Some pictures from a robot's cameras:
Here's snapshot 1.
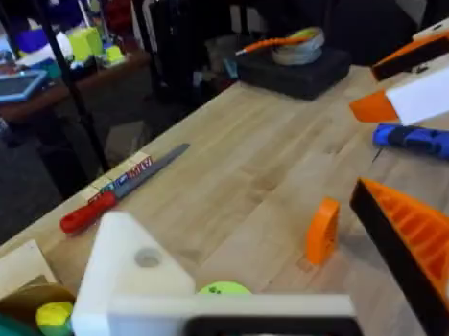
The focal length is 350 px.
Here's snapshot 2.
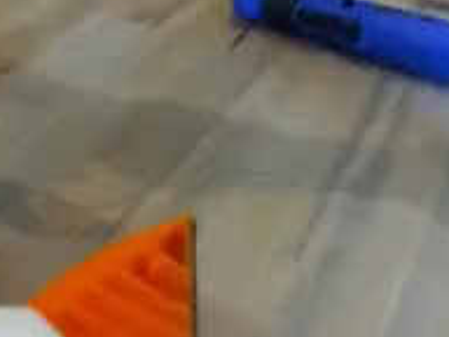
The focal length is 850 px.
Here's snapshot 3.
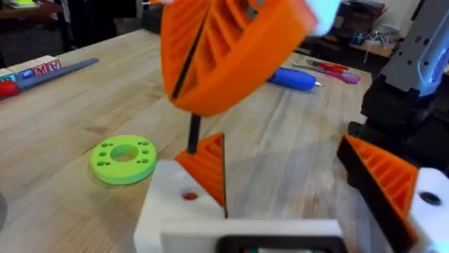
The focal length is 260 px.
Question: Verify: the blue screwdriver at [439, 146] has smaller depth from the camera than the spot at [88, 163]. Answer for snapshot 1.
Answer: Yes.

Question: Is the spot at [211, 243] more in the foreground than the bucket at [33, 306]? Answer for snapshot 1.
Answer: No.

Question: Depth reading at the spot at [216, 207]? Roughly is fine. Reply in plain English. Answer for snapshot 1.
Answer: Somewhere near 59 cm.

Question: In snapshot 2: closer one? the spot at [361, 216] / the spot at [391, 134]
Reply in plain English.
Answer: The closer one is the spot at [361, 216].

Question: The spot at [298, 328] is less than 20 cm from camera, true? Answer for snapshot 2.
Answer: No.

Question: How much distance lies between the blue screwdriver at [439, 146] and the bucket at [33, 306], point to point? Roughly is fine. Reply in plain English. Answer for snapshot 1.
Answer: Somewhere around 63 cm.

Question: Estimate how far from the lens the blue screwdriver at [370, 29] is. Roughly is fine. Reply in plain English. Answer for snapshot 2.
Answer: Close to 66 cm.

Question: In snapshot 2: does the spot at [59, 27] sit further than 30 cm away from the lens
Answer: Yes.

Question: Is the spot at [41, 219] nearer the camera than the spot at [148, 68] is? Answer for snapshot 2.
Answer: Yes.

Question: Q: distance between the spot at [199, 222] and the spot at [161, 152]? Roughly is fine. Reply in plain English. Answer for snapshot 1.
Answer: roughly 23 cm

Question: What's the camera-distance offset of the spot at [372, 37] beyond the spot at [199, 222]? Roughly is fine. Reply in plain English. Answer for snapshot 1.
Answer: That's about 100 cm.

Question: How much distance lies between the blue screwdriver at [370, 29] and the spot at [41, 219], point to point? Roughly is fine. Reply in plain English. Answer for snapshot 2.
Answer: Looks like 33 cm.

